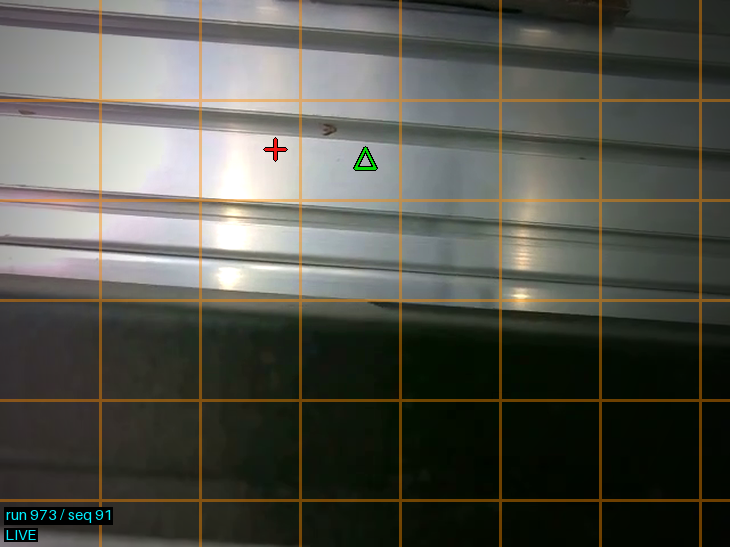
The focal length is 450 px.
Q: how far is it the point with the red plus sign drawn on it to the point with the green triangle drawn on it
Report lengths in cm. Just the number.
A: 4.1
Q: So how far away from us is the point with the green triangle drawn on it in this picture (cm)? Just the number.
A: 20.3
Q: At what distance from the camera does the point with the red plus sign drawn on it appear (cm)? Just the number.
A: 20.2
